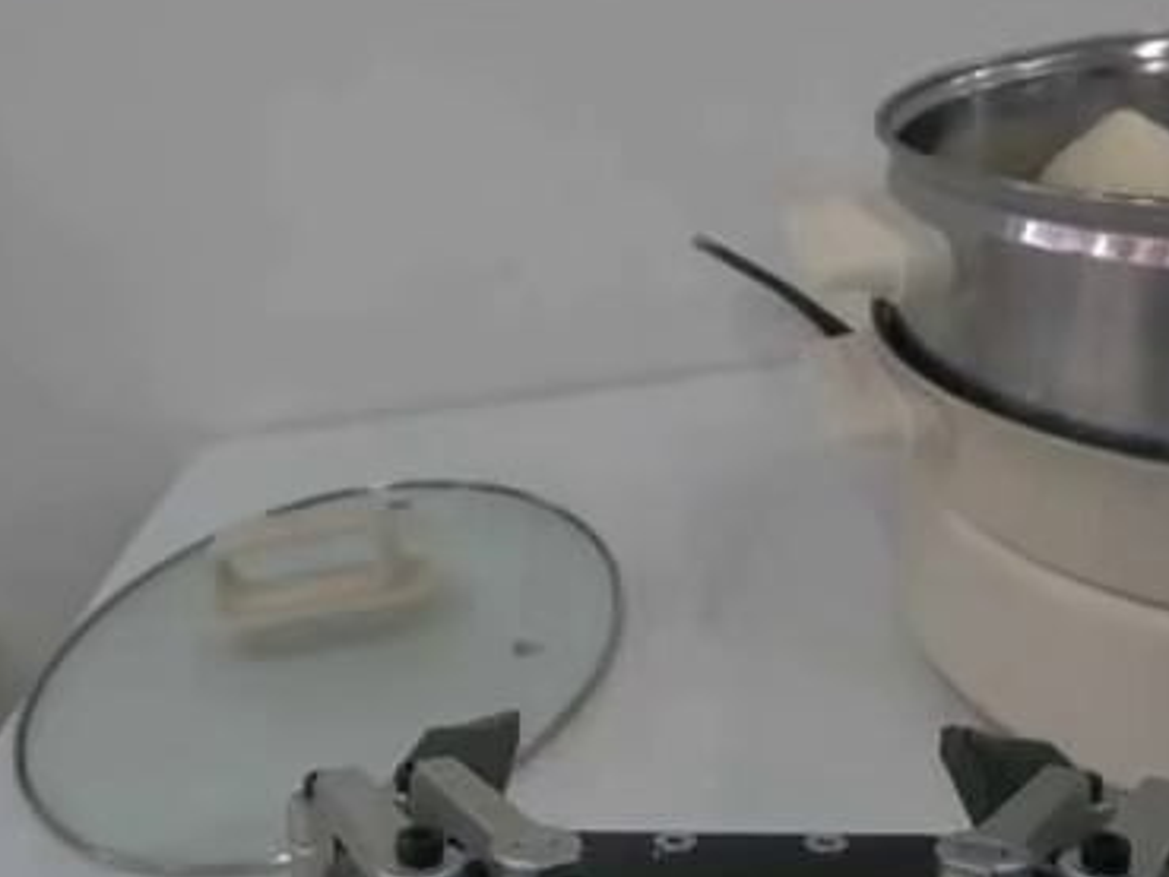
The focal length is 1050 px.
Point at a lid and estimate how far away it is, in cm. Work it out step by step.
Location: (388, 612)
Edges: (30, 797), (599, 541)
Apparent size = √((599 - 30)² + (797 - 541)²) = 624 px
Actual size ≈ 27.4 cm
Depth = focal length · actual size / apparent size = 1050 · 27.4 / 624 = 46.1 cm
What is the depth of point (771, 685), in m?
0.445
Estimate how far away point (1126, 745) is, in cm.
35.1
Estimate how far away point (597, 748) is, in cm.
42.2
